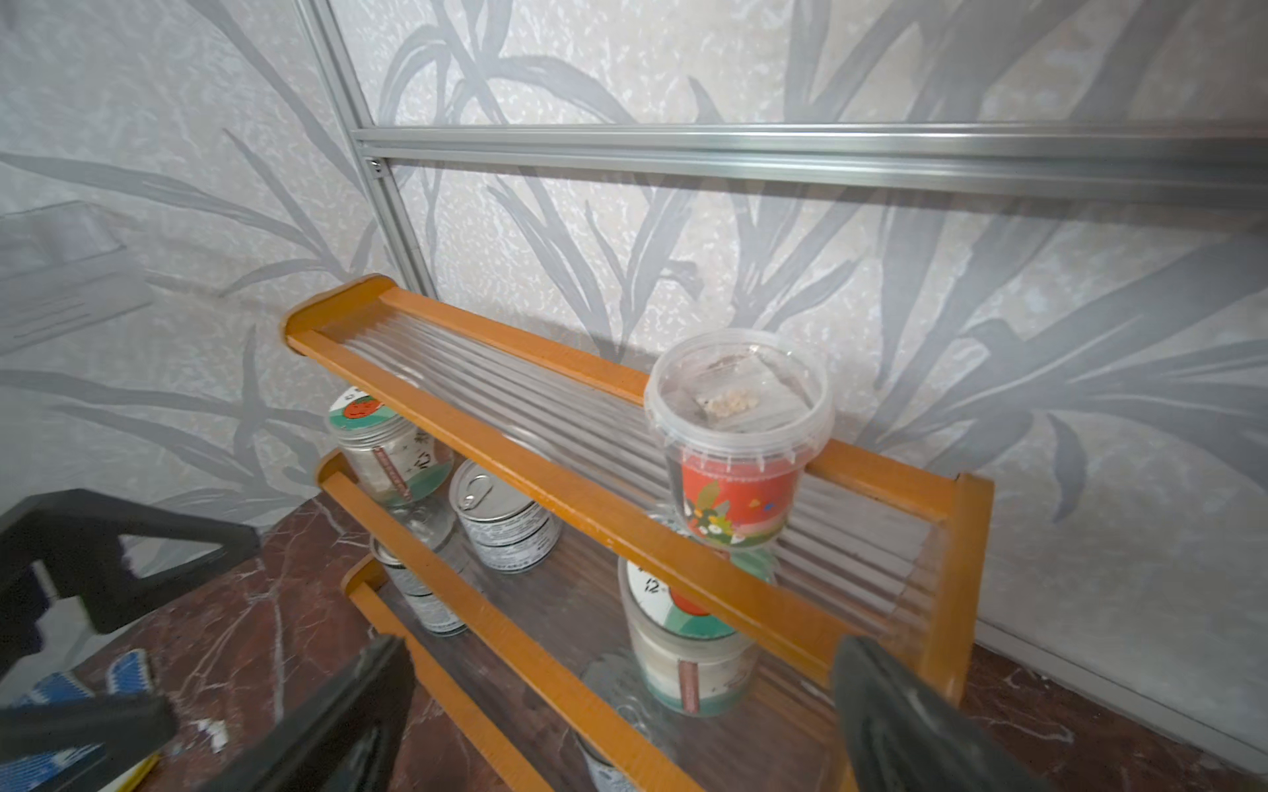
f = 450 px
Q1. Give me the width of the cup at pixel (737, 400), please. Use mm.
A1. I'd put it at 61 millimetres.

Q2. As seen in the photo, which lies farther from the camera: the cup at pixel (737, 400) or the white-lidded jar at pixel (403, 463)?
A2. It's the white-lidded jar.

